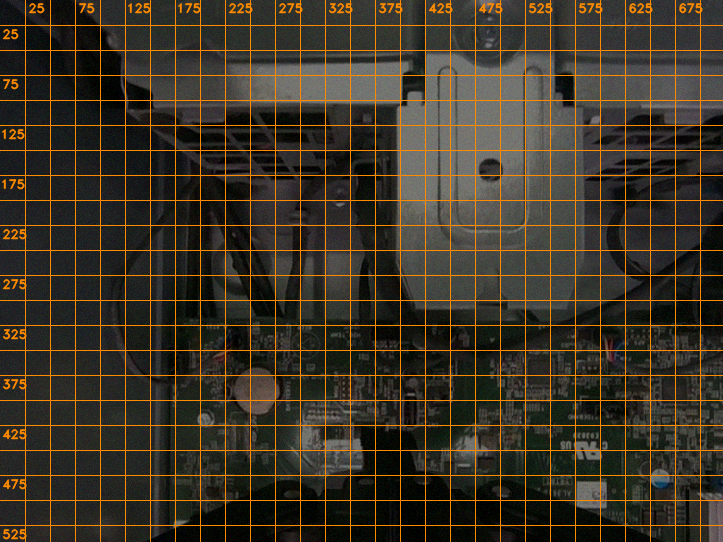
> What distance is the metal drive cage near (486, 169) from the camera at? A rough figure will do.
roughly 0.12m
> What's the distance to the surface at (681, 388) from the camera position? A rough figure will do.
roughly 0.19m
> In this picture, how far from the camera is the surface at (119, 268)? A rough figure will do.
roughly 0.16m
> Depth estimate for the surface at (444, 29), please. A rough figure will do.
roughly 0.12m
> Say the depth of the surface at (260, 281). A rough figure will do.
roughly 0.21m
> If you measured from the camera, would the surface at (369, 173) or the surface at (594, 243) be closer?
the surface at (369, 173)
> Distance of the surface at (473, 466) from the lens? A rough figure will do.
roughly 0.19m
